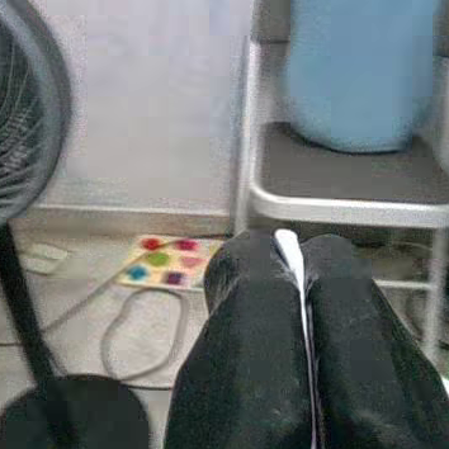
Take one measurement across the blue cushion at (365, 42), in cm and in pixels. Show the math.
Actual span ≈ 25.9 cm
Edges: (290, 40), (436, 44)
Span in pixels = √((436 − 290)² + (44 − 40)²) = 146 px
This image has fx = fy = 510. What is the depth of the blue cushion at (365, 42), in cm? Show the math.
Distance from the camera = focal length × actual span / span in pixels = 510 × 25.9 / 146 = 90.5 cm
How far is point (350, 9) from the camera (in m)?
0.896
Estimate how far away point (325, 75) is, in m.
0.920
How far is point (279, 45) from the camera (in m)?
0.987
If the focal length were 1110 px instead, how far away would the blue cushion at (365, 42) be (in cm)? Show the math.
Distance from the camera = focal length × actual span / span in pixels = 1110 × 25.9 / 146 = 196.9 cm
